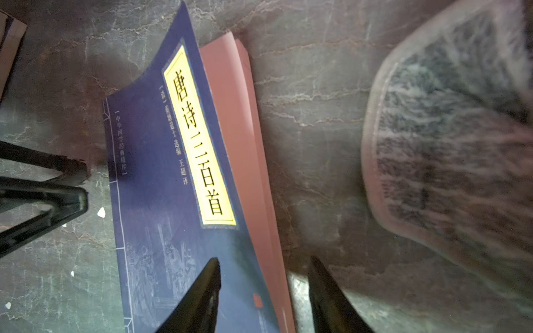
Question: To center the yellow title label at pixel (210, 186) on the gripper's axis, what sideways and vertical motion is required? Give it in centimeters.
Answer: The gripper should go 3.2 cm to the left and 2.7 cm up.

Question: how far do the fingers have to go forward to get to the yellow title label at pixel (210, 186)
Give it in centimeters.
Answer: Still 3.1 cm.

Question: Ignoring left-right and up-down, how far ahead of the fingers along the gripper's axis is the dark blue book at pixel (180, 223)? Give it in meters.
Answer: About 0.036 m along the axis.

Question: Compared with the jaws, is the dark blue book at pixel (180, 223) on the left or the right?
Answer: Going by the photo, left.

